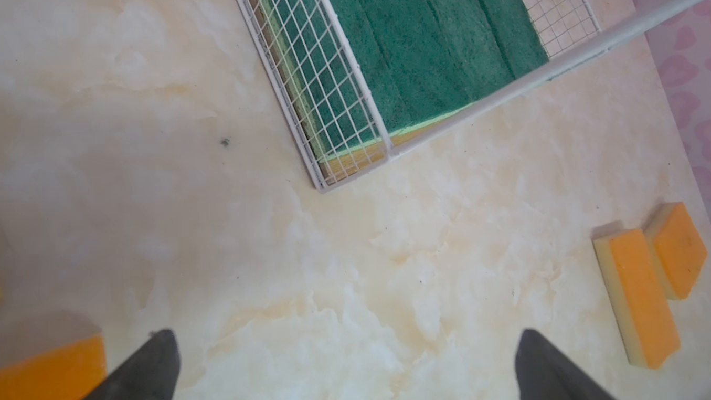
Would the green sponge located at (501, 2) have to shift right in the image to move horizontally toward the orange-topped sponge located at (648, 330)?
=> Yes
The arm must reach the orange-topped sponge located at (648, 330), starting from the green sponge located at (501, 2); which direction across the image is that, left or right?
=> Right
